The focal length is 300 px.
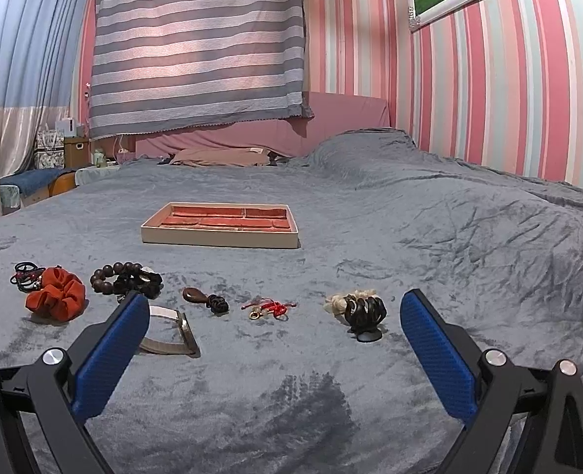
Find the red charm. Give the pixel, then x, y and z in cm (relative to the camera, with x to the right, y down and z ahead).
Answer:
(269, 309), at (-2.9, 9.7, 39.8)

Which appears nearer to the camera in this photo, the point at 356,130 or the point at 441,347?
the point at 441,347

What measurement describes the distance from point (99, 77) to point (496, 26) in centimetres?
268.1

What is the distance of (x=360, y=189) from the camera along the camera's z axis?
1101mm

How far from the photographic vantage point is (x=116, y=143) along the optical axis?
2.07 m

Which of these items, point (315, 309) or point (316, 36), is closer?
point (315, 309)

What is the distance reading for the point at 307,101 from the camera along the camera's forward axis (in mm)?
2124

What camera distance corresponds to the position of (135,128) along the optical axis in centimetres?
198.6

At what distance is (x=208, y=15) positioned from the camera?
1.77 meters

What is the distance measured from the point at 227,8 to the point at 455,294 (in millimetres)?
2345

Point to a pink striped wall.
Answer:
(542, 91)

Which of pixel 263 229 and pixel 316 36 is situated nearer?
pixel 263 229

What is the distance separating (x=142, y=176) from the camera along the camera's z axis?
1.36 meters

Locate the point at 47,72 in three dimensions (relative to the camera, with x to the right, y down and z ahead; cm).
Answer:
(-191.4, -124.7, 154.2)

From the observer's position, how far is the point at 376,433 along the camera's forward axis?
0.21 meters

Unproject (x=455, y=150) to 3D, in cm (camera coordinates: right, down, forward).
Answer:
(91.6, -45.2, 146.2)

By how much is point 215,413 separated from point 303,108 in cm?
210.0

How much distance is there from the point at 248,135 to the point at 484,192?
5.924ft

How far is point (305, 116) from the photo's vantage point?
2.09m
